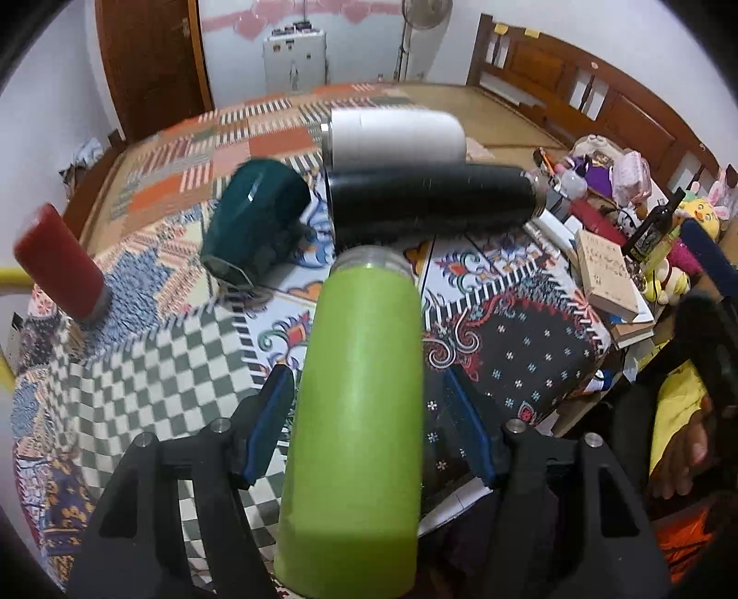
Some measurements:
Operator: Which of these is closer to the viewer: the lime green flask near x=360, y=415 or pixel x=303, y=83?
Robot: The lime green flask near x=360, y=415.
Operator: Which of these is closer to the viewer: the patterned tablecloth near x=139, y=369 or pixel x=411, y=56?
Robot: The patterned tablecloth near x=139, y=369.
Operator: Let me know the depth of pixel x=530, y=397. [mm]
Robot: ~166 mm.
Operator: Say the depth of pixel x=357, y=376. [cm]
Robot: ~10.8 cm.
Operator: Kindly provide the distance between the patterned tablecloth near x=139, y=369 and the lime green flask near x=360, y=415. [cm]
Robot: ~19.4 cm.
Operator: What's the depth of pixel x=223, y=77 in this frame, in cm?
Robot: ~128.0 cm.
